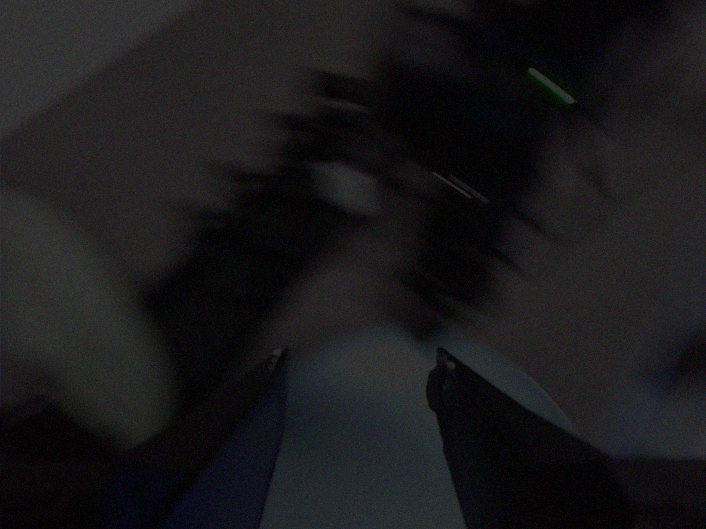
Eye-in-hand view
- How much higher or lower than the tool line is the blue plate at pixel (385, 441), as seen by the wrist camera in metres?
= 0.164 down
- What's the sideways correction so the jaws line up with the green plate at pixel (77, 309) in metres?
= 0.188 to the left
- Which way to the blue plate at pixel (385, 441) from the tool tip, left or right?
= right
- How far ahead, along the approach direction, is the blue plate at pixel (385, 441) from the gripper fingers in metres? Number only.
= 0.177
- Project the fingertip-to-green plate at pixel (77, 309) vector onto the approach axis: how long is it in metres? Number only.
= 0.196
